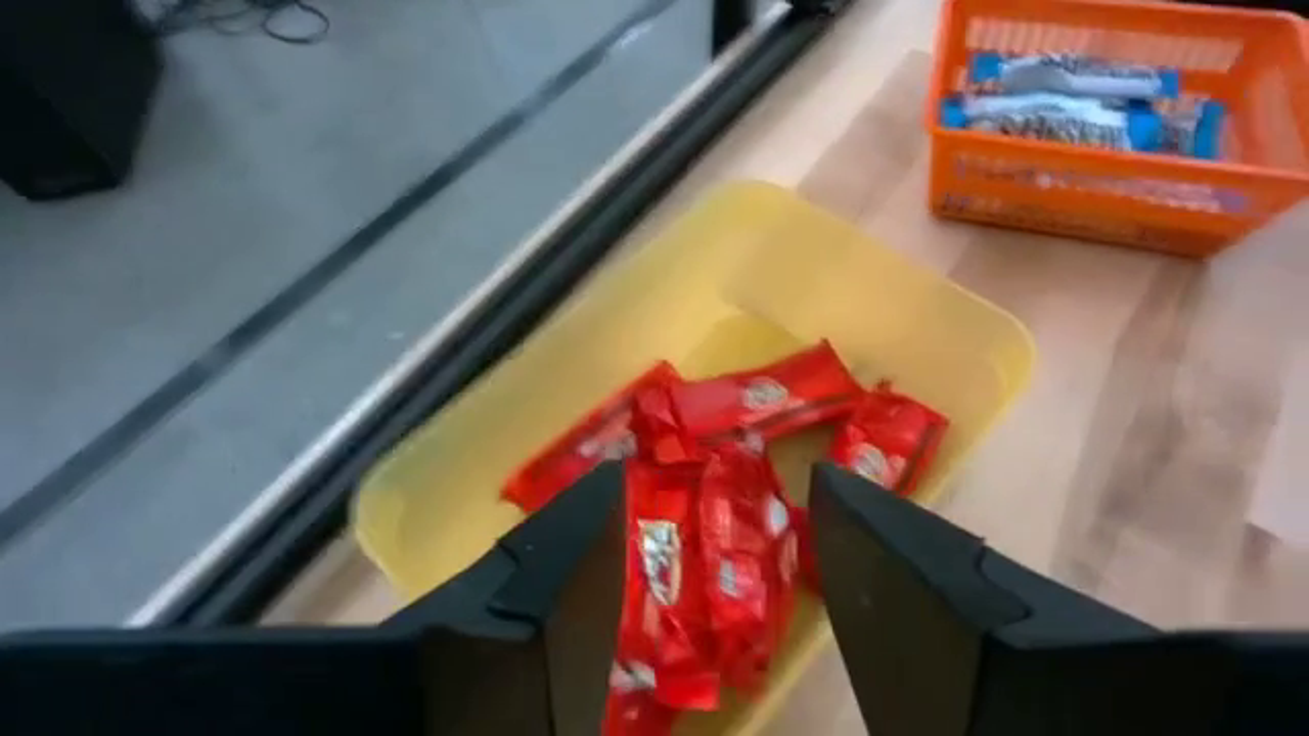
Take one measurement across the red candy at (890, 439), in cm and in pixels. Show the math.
Real span ≈ 3.2 cm
Edges: (851, 416), (930, 464)
Apparent span = sqrt((930 - 851)^2 + (464 - 416)^2) = 92 px
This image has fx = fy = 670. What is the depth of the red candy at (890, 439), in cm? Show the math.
Depth = focal length * real span / apparent span = 670 * 3.2 / 92 = 23.3 cm
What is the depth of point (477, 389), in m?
0.21
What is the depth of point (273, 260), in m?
1.57
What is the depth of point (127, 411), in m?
1.36
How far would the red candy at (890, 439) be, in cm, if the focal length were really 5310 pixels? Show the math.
Depth = focal length * real span / apparent span = 5310 * 3.2 / 92 = 184.7 cm
